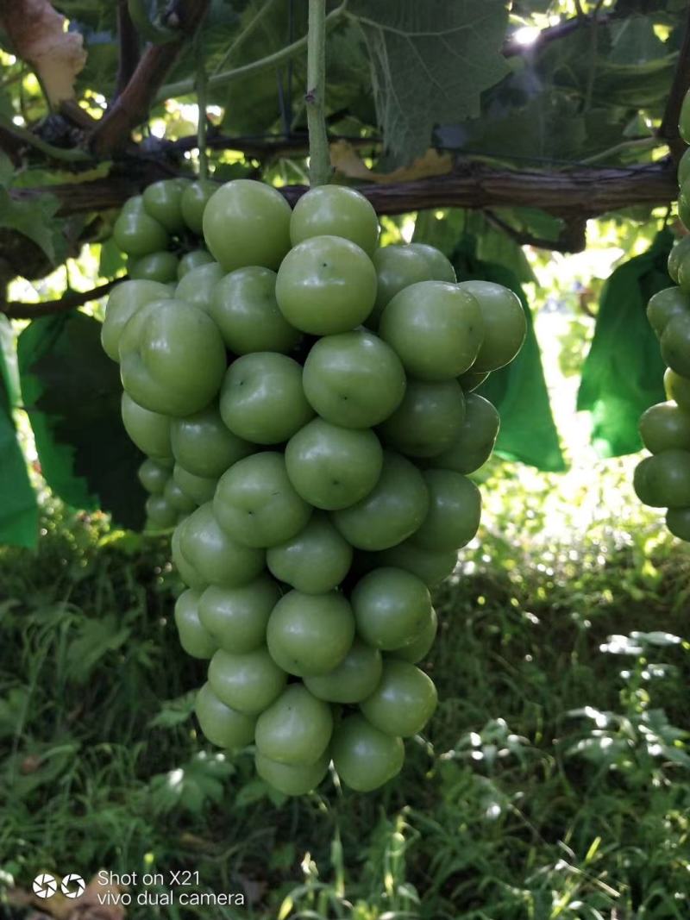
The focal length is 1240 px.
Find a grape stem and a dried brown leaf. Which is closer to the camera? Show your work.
Grape stem: at (202, 101), depth ≈ 48.9 cm
Dried brown leaf: at (400, 175), depth ≈ 56.8 cm
Compare the depths: 48.9 < 56.8
Answer: grape stem
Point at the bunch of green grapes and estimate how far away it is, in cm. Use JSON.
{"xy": [310, 469], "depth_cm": 38.2}
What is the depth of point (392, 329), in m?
0.389
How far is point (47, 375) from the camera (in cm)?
59.6
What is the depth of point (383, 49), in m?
0.520
